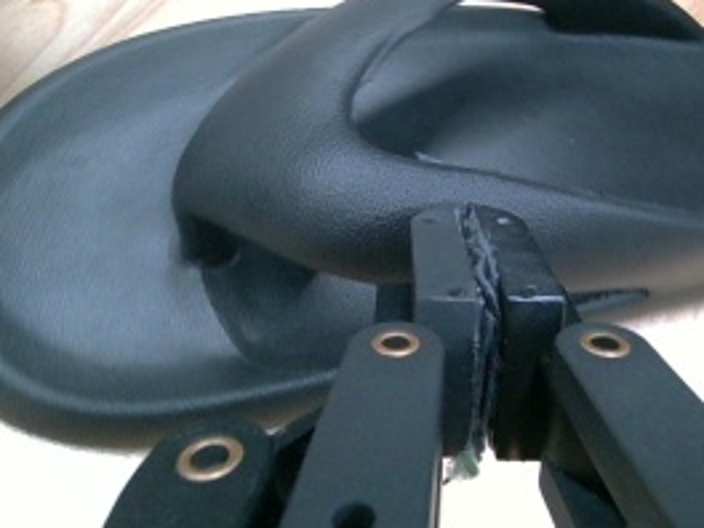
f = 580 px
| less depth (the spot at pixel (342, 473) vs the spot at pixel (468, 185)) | spot at pixel (342, 473) |
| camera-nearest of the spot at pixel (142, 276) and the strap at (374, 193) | strap at (374, 193) |
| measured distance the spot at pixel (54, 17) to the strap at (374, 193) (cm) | 13.7 |
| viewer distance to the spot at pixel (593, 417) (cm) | 6.0 |
